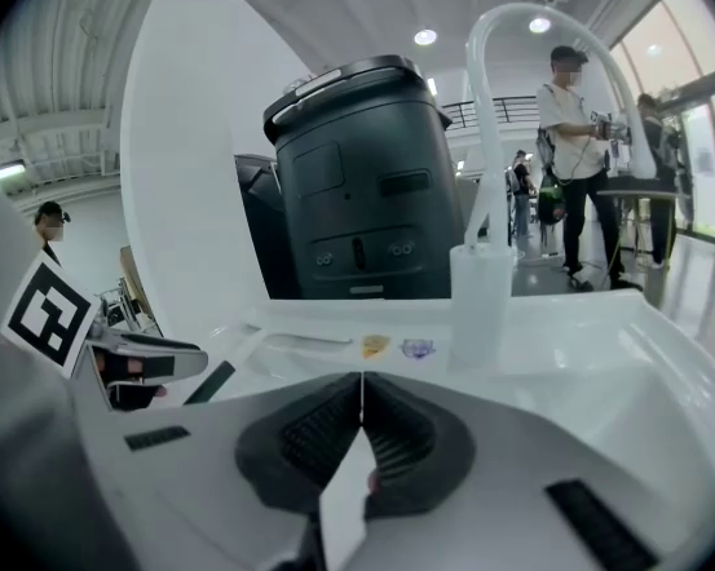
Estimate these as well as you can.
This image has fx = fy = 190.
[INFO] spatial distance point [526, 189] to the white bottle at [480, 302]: 3.832 m
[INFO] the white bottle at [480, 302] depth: 0.150 m
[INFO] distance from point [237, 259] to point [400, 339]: 0.390 m
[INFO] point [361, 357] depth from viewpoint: 0.233 m
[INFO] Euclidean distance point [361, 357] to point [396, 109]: 0.542 m
